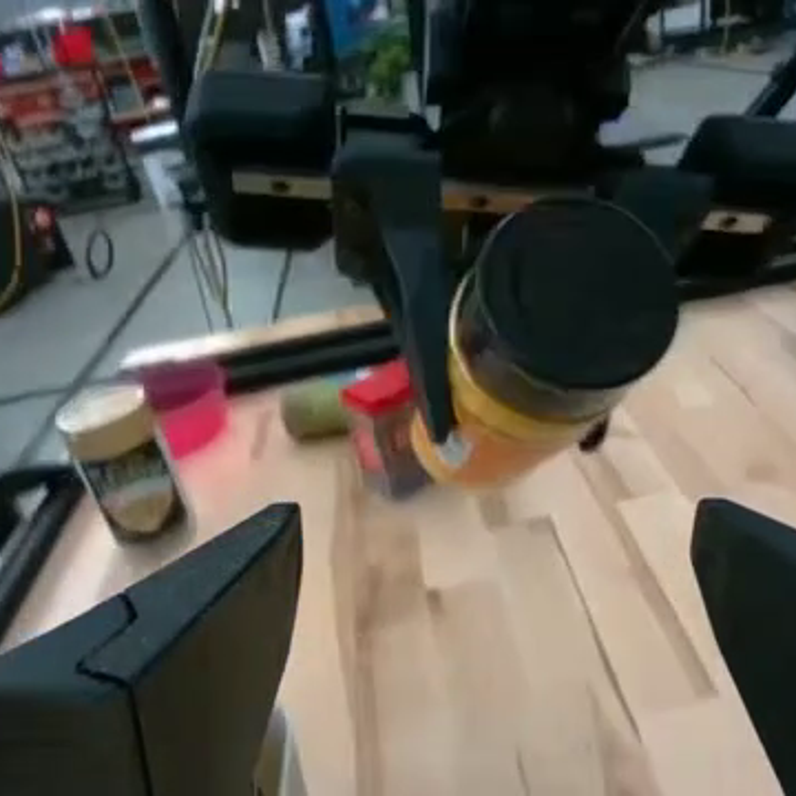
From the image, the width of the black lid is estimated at 4.1 cm.
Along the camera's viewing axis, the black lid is 14.9 cm out.
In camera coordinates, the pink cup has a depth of 67.8 cm.
